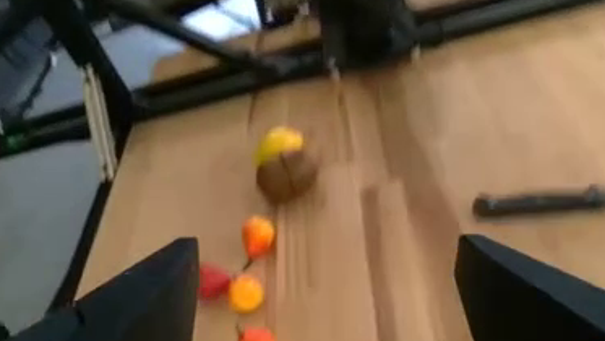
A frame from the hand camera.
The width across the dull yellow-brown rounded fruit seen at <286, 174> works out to 0.044 m.
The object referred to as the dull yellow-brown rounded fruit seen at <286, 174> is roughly 0.063 m long.
